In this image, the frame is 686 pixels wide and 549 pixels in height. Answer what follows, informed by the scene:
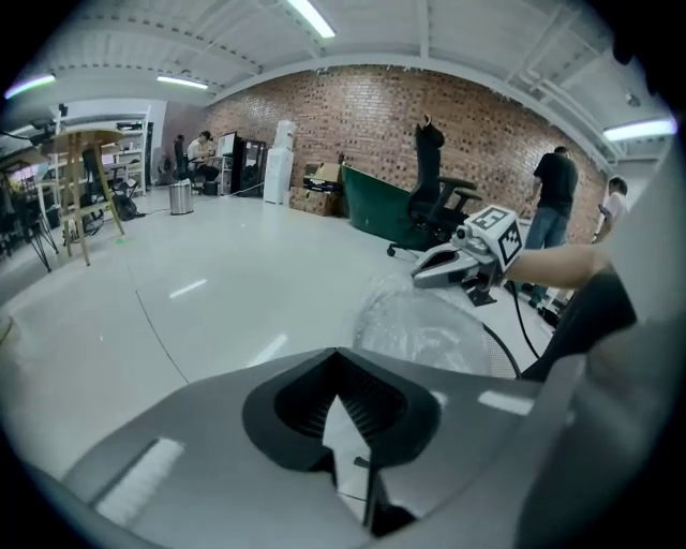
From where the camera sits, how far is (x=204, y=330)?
358 mm

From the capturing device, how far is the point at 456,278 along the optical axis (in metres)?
0.21

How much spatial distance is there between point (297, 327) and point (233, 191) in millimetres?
3322

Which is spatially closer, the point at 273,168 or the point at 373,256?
the point at 373,256

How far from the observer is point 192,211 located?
1302 millimetres

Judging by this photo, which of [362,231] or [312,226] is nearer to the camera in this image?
[312,226]

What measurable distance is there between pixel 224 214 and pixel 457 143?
9.220 feet

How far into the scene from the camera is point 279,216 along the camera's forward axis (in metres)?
1.65

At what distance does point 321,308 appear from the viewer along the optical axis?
21.79 inches

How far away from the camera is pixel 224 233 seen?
978 mm

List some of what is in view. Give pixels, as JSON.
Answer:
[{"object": "trash bag", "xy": [423, 332]}]

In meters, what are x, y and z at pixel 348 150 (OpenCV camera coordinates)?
(0.167, -1.720, 1.960)

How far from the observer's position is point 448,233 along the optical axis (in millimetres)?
1017

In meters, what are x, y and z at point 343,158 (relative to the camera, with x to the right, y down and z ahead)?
(0.092, -1.619, 2.005)

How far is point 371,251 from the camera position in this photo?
1.21 metres

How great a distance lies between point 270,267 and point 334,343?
1.544 ft

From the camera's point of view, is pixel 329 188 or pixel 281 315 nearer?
pixel 281 315

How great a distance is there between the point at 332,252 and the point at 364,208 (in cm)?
88.3
